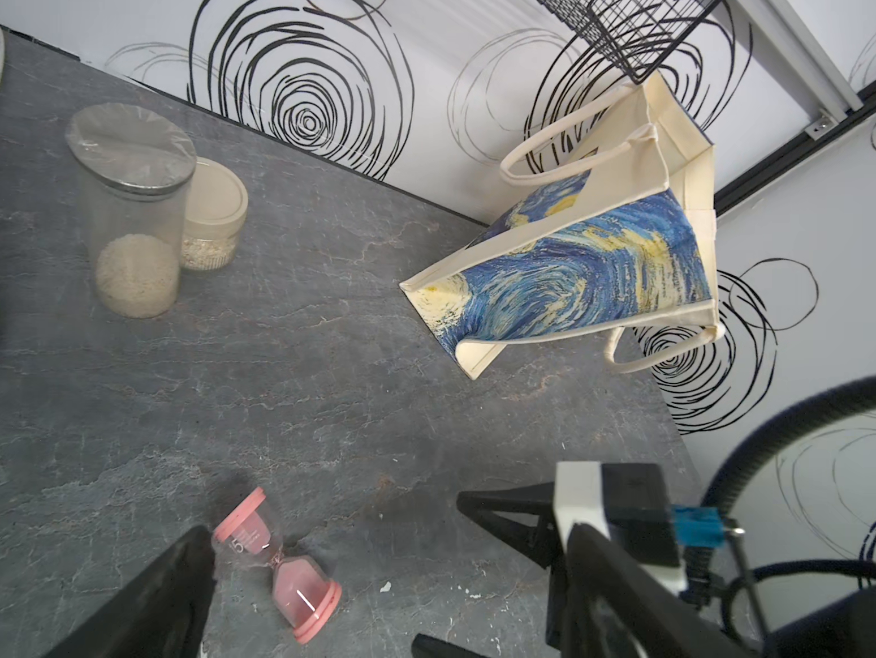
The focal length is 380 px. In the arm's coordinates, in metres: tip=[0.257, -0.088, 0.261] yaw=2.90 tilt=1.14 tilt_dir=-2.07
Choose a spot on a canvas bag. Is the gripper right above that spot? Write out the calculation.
Canvas bag: pixel (598, 255)
Where the gripper would land: (218, 579)
Gap right in the image ≈ 0.272 m
Gap up in the image ≈ 0.260 m
Image right, in the arm's axes = (cos(yaw), sin(yaw)) = (cos(2.90), sin(2.90)) = (-0.971, 0.239)
Image up, in the arm's axes = (-sin(yaw), cos(yaw)) = (-0.239, -0.971)
Move = gap right × image right + gap up × image up = 0.272 × (-0.971, 0.239) + 0.260 × (-0.239, -0.971) = (-0.326, -0.187) m
New position = tip + move = (0.257, -0.088) + (-0.326, -0.187) = (-0.069, -0.275) m
Length of the move = √((-0.326)² + (-0.187)²) = 0.376 m
Lined up (within 0.02 m)? 0.376 ≥ 0.02, so no
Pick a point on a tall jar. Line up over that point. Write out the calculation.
Tall jar: pixel (134, 152)
Where the gripper would land: (218, 579)
Gap right in the image ≈ -0.124 m
Gap up in the image ≈ 0.205 m
Image right, in the arm's axes = (cos(yaw), sin(yaw)) = (cos(2.90), sin(2.90)) = (-0.971, 0.239)
Image up, in the arm's axes = (-sin(yaw), cos(yaw)) = (-0.239, -0.971)
Move = gap right × image right + gap up × image up = -0.124 × (-0.971, 0.239) + 0.205 × (-0.239, -0.971) = (0.071, -0.229) m
New position = tip + move = (0.257, -0.088) + (0.071, -0.229) = (0.328, -0.317) m
Length of the move = √(0.071² + (-0.229)²) = 0.240 m
Lined up already (within 0.02 m)? 0.240 ≥ 0.02, so no
